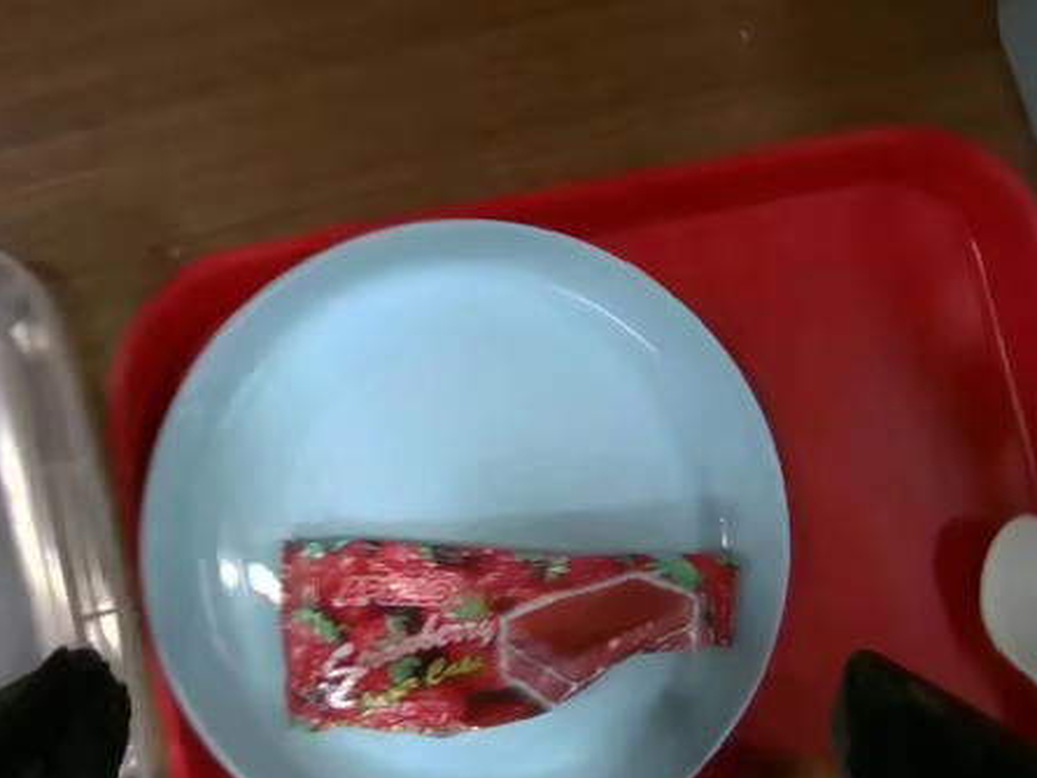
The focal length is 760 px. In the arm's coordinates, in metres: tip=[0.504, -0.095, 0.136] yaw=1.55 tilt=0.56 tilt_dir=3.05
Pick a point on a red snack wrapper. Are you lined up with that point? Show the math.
Red snack wrapper: at (513, 630)
Where the gripper would land: (455, 576)
Error right in the picture ≈ 0.018 m
Error up in the picture ≈ -0.016 m
Picture right, in the arm's axes = (cos(yaw), sin(yaw)) = (cos(1.55), sin(1.55)) = (0.021, 1.000)
Picture up, in the arm's axes = (-sin(yaw), cos(yaw)) = (-1.000, 0.021)
Move = error right · picture right + error up · picture up = 0.018 · (0.021, 1.000) + (-0.016) · (-1.000, 0.021) = (0.016, 0.018) m
Goal = tip + move = (0.504, -0.095) + (0.016, 0.018) = (0.520, -0.077) m
Distance to move = √(0.016² + 0.018²) = 0.024 m
Lined up (within 0.02 m)? 0.024 ≥ 0.02, so no
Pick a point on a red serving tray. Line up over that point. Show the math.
Red serving tray: at (863, 280)
Where the gripper would land: (455, 576)
Error right in the picture ≈ 0.136 m
Error up in the picture ≈ 0.099 m
Picture right, in the arm's axes = (cos(yaw), sin(yaw)) = (cos(1.55), sin(1.55)) = (0.021, 1.000)
Picture up, in the arm's axes = (-sin(yaw), cos(yaw)) = (-1.000, 0.021)
Move = error right · picture right + error up · picture up = 0.136 · (0.021, 1.000) + 0.099 · (-1.000, 0.021) = (-0.096, 0.138) m
Goal = tip + move = (0.504, -0.095) + (-0.096, 0.138) = (0.408, 0.043) m
Distance to move = √((-0.096)² + 0.138²) = 0.168 m
Lined up already (within 0.02 m)? 0.168 ≥ 0.02, so no
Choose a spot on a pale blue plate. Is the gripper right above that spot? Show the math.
Pale blue plate: at (478, 385)
Where the gripper would land: (455, 576)
Error right in the picture ≈ 0.007 m
Error up in the picture ≈ 0.060 m
Picture right, in the arm's axes = (cos(yaw), sin(yaw)) = (cos(1.55), sin(1.55)) = (0.021, 1.000)
Picture up, in the arm's axes = (-sin(yaw), cos(yaw)) = (-1.000, 0.021)
Move = error right · picture right + error up · picture up = 0.007 · (0.021, 1.000) + 0.060 · (-1.000, 0.021) = (-0.060, 0.008) m
Goal = tip + move = (0.504, -0.095) + (-0.060, 0.008) = (0.444, -0.087) m
Distance to move = √((-0.060)² + 0.008²) = 0.061 m
Lined up (within 0.02 m)? 0.061 ≥ 0.02, so no
